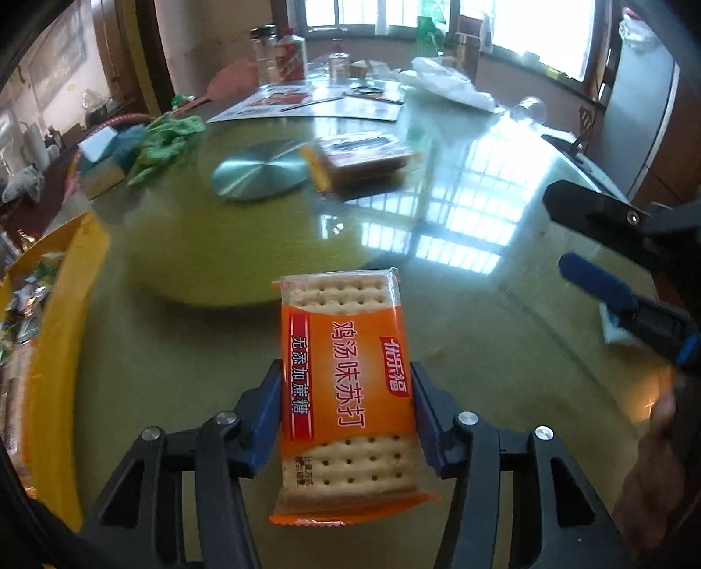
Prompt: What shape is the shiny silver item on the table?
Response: It is a flat, round disc.

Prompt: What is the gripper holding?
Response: It is holding an orange and clear packet of crackers.

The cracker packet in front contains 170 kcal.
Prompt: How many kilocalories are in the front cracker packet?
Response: The front cracker packet contains 170 kcal.

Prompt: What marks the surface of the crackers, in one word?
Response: Holes

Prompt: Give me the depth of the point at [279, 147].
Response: around 27.1 cm

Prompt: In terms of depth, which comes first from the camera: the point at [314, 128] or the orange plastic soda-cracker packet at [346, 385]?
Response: the orange plastic soda-cracker packet at [346, 385]

